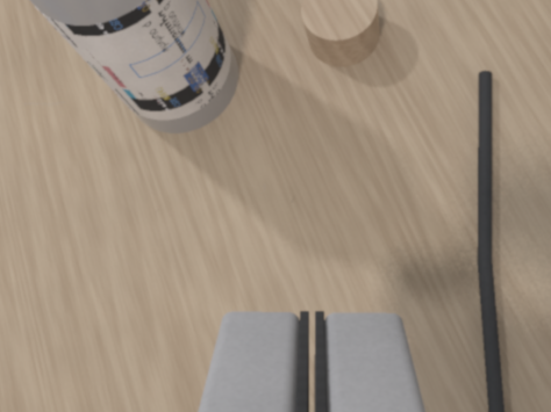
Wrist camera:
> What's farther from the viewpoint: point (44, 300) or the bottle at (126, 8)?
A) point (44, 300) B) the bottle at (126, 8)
A
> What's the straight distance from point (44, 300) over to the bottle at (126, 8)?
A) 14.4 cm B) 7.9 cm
A
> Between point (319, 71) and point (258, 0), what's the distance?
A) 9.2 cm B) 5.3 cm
B
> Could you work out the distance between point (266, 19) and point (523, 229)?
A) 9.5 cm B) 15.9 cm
B
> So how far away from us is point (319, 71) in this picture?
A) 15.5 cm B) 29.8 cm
B
